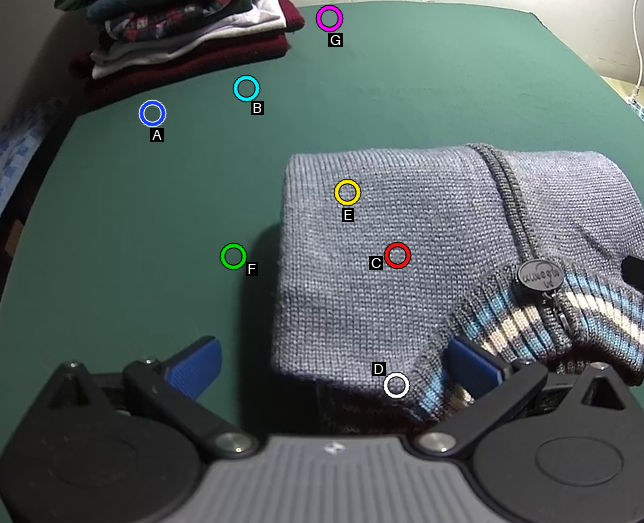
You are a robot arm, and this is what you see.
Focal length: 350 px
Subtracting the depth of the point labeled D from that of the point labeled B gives 8 inches.
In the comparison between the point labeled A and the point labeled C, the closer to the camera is the point labeled C.
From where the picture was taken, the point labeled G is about 17 inches away.
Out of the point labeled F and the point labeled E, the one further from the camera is the point labeled F.
